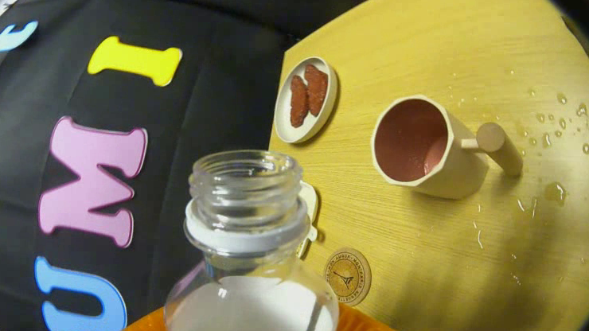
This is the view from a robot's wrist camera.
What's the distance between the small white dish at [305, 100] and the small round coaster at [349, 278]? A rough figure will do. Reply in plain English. Close to 42 cm.
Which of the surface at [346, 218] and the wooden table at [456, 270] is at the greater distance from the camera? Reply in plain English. My answer is the surface at [346, 218].
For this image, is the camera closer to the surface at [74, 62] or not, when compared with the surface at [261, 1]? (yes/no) yes
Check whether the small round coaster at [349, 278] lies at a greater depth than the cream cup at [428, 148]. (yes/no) yes
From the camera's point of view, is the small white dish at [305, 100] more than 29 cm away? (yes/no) yes
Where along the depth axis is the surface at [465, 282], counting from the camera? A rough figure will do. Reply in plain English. About 20 cm from the camera.
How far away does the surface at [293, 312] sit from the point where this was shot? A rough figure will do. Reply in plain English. 8 cm from the camera.
